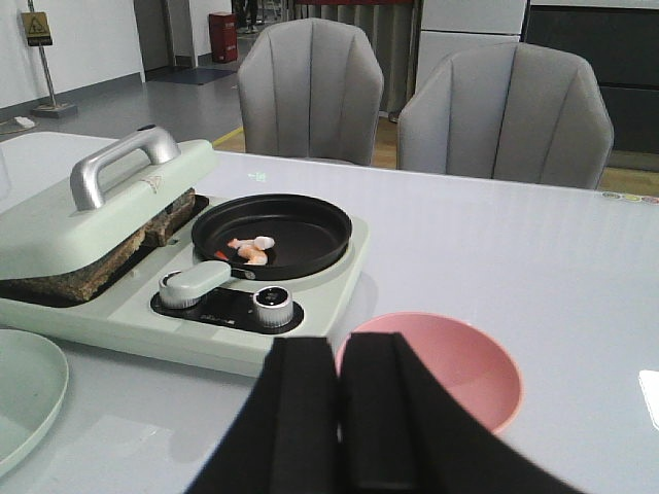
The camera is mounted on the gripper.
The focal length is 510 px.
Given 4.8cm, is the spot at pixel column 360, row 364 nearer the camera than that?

No

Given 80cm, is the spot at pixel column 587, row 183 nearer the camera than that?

No

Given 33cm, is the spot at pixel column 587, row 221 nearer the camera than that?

No

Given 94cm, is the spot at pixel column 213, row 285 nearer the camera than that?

Yes

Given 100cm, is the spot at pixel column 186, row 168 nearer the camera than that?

Yes

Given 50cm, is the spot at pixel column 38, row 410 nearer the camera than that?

Yes

